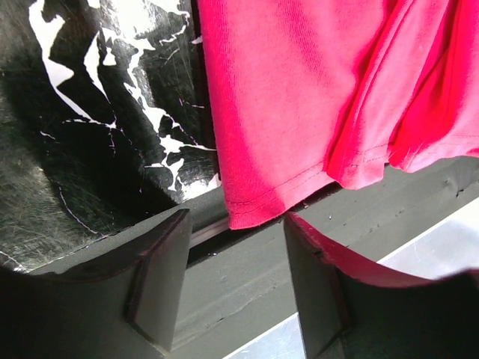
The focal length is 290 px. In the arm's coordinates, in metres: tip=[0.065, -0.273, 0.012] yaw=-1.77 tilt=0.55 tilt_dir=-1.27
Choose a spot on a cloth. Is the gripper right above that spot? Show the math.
Cloth: at (330, 90)
Where the gripper would land: (236, 220)
Error right in the picture ≈ 0.043 m
Error up in the picture ≈ 0.063 m
Picture right, in the arm's axes = (cos(yaw), sin(yaw)) = (cos(-1.77), sin(-1.77)) = (-0.198, -0.980)
Picture up, in the arm's axes = (-sin(yaw), cos(yaw)) = (0.980, -0.198)
Move = error right · picture right + error up · picture up = 0.043 · (-0.198, -0.980) + 0.063 · (0.980, -0.198) = (0.053, -0.055) m
New position = tip + move = (0.065, -0.273) + (0.053, -0.055) = (0.118, -0.328) m
Distance to move = √(0.053² + (-0.055)²) = 0.076 m
Lined up (within 0.02 m)? 0.076 ≥ 0.02, so no
